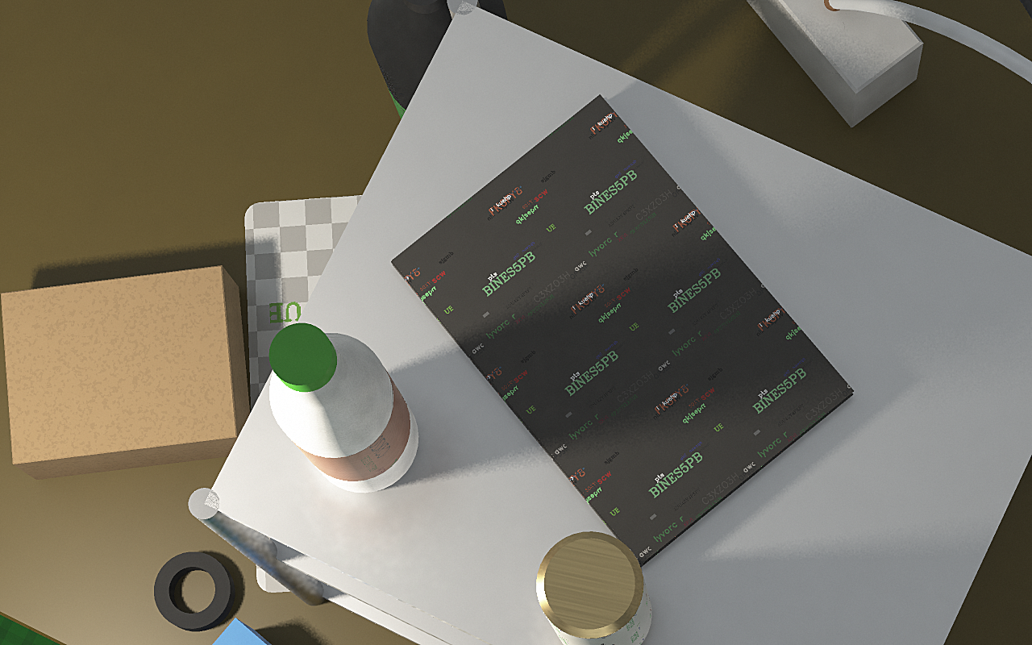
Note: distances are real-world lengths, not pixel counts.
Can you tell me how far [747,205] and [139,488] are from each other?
596 millimetres

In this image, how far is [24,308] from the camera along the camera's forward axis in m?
1.967

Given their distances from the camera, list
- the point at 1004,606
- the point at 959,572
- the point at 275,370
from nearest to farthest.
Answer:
the point at 275,370 → the point at 959,572 → the point at 1004,606

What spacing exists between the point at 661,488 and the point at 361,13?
631 mm

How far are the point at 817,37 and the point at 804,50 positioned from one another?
0.138 feet

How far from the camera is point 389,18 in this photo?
178.3cm

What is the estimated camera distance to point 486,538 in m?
1.562

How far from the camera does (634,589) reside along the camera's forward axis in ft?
4.644

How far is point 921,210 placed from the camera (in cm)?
158.2

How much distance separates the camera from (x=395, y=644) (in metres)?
1.967

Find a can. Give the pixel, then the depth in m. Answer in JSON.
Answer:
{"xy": [594, 591], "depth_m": 1.417}

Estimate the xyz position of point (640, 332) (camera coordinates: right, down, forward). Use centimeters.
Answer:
(6.8, 0.5, 156.8)

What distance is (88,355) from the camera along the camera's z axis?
1.956m

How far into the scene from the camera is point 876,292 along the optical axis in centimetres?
157.4

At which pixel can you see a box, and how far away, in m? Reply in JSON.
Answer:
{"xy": [125, 372], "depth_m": 1.952}

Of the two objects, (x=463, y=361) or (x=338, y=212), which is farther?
(x=338, y=212)

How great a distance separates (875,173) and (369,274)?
534 mm

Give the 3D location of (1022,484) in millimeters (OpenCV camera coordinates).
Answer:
(344, 110, 1956)

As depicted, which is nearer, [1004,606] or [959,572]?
[959,572]
